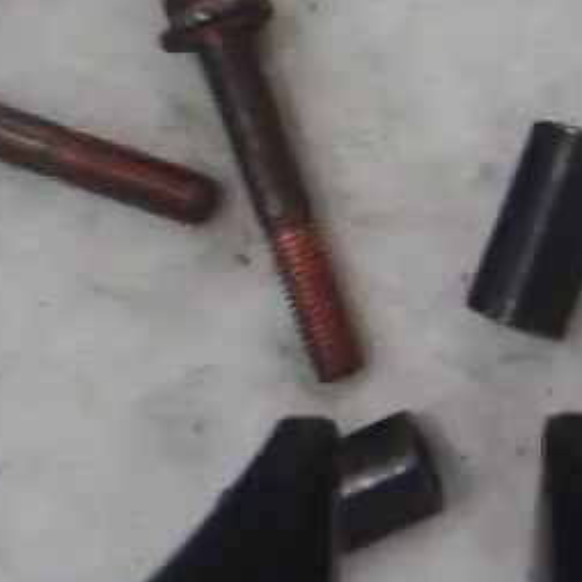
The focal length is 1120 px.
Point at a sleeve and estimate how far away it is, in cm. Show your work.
Pixel: (388, 480)
Endpoints: (357, 431), (401, 530)
Span in the image = sqrt((401 - 357)^2 + (530 - 431)^2) = 108 px
True span: about 1.8 cm
Distance from the camera = focal length * true span / span in the image = 1120 * 1.8 / 108 = 18.7 cm
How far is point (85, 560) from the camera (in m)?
0.196
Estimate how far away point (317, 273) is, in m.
0.190
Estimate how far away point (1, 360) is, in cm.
20.1
